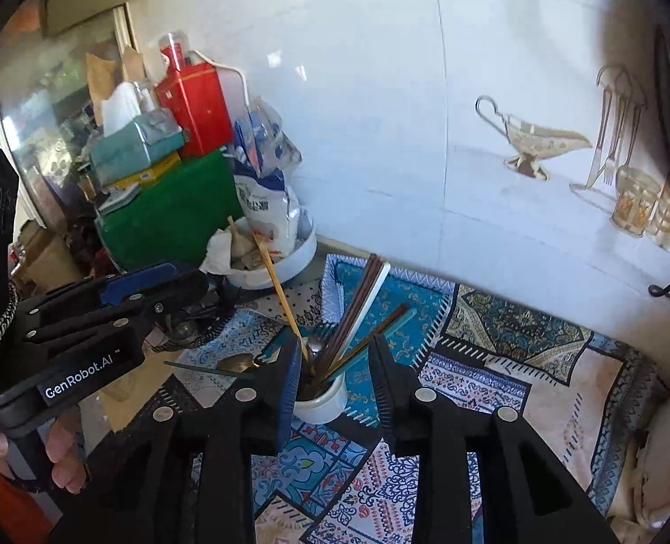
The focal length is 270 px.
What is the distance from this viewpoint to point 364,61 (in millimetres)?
259

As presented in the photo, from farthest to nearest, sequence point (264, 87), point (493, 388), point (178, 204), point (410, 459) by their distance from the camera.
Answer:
point (178, 204), point (264, 87), point (493, 388), point (410, 459)

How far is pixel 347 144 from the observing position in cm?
36.5

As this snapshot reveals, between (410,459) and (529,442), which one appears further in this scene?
(410,459)

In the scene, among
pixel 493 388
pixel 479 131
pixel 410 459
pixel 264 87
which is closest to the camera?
pixel 479 131

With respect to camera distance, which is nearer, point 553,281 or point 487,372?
point 553,281

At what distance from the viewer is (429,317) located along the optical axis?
0.423 meters

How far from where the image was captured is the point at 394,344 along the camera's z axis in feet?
1.313

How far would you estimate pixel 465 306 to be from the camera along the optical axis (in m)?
0.395

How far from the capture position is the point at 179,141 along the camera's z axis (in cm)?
43.4

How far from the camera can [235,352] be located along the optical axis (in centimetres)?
43.0

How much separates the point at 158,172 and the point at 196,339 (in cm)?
33.0

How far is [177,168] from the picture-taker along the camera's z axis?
44.3 centimetres

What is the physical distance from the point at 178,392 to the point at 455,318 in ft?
1.576

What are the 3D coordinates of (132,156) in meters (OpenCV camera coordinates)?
(-0.368, -0.212, 0.370)

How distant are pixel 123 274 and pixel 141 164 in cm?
38.5

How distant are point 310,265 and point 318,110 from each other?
291 mm

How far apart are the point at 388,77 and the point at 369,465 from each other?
468 mm

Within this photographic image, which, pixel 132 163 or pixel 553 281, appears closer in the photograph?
pixel 553 281

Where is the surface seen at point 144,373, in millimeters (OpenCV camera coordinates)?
(-368, 195, 411)

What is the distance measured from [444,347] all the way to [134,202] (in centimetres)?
56.4

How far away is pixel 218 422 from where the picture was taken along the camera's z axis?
65 mm

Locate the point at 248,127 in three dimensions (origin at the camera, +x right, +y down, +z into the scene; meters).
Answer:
(-0.113, -0.190, 0.314)
